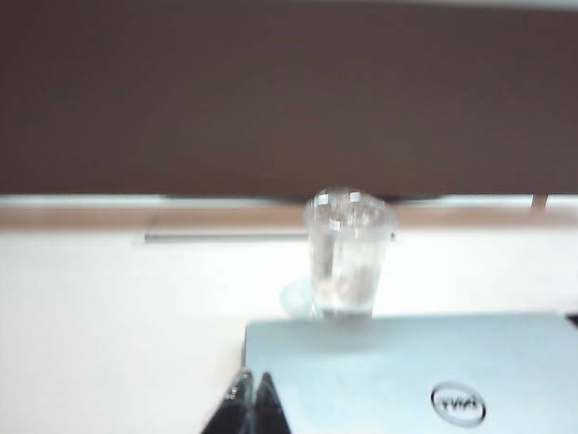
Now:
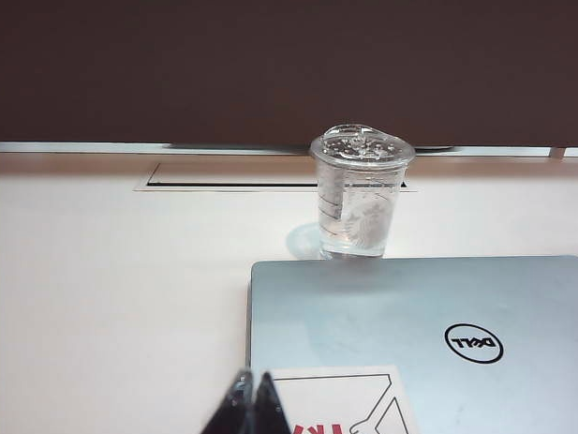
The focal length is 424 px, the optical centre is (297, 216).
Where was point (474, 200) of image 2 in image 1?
[460, 251]
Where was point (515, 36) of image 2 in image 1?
[493, 96]
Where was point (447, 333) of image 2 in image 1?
[433, 394]
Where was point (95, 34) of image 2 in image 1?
[98, 95]
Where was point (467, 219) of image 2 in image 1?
[453, 272]
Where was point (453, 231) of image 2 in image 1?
[440, 285]
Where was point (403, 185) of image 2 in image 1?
[391, 236]
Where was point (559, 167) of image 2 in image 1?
[542, 216]
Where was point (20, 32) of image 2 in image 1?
[26, 93]
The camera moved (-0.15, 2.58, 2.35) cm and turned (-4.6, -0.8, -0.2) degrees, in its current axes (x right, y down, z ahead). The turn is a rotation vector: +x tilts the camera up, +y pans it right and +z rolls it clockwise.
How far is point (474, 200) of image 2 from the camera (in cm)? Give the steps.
Same point in image 1: (460, 251)
Lens distortion: small
Corrected for the turn = (460, 251) rotated by (4.6, 0.8, 0.2) degrees = (466, 218)
Shift in y = 218 - 200 = 18 px
Pixels from centre = 218 - 216 = 2 px
Depth = (focal length * move down - pixels from centre * move ahead) / shift = (424 * 2.58 - 2 * 2.35) / 18 = (1093.92 - 4.7) / 18 = 1089.22 / 18 = 60.5 cm
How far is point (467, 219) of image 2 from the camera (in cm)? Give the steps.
Same point in image 1: (453, 272)
Lens distortion: small
Corrected for the turn = (453, 272) rotated by (4.6, 0.8, 0.2) degrees = (458, 238)
Shift in y = 238 - 219 = 19 px
Pixels from centre = 238 - 216 = 22 px
Depth = (focal length * move down - pixels from centre * move ahead) / shift = (424 * 2.58 - 22 * 2.35) / 19 = (1093.92 - 51.7) / 19 = 1042.22 / 19 = 54.9 cm
